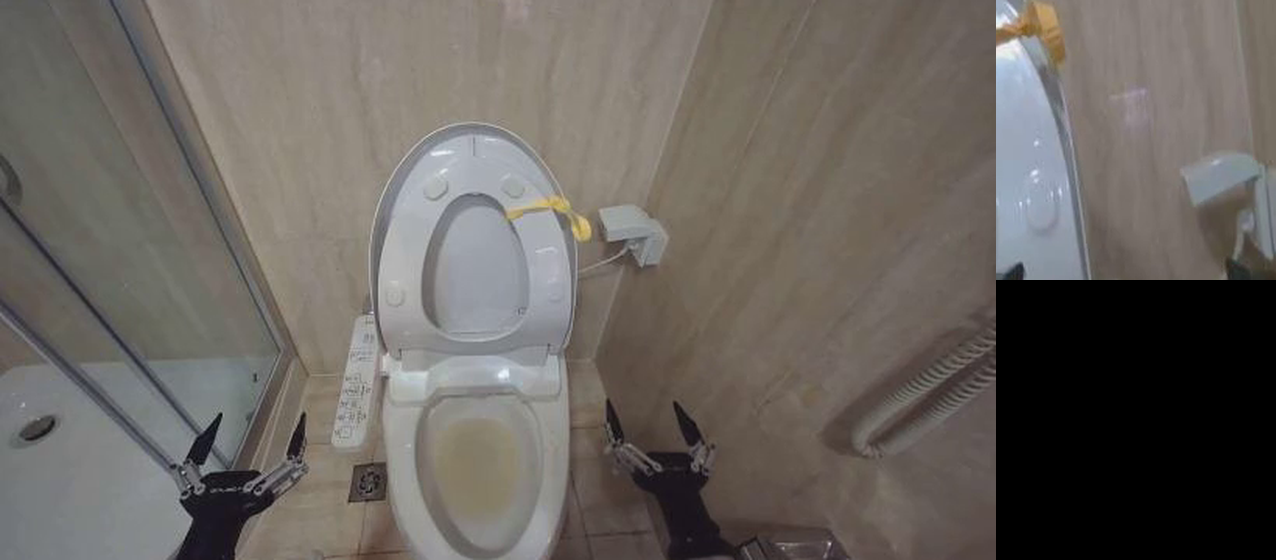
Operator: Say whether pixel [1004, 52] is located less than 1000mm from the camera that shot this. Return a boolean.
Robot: True
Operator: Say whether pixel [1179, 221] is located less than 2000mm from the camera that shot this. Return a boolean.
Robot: True
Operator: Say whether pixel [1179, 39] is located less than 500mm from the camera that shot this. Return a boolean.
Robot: False
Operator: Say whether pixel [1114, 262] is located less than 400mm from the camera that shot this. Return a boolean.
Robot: False
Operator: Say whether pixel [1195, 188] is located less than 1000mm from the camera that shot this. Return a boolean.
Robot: True
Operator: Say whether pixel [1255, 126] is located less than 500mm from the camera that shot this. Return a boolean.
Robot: False
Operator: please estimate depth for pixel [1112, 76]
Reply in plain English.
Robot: Estimated at 771mm.
